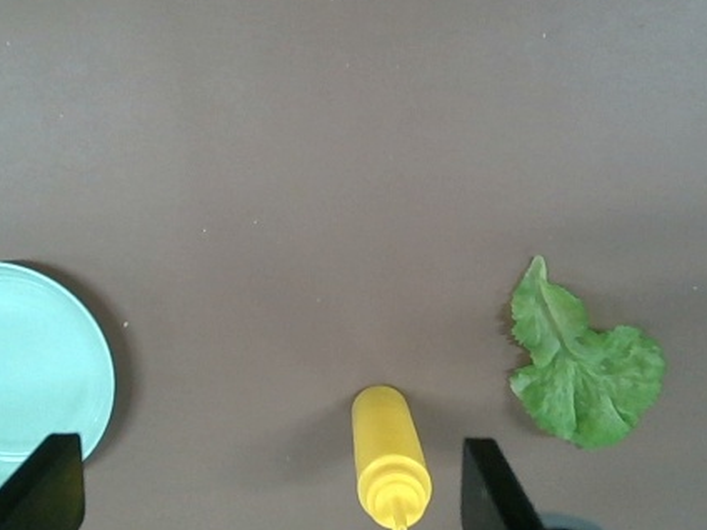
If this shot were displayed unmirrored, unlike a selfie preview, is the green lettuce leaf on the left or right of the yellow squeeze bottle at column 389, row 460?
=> right
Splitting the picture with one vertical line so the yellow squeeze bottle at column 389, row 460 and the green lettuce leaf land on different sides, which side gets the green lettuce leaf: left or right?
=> right
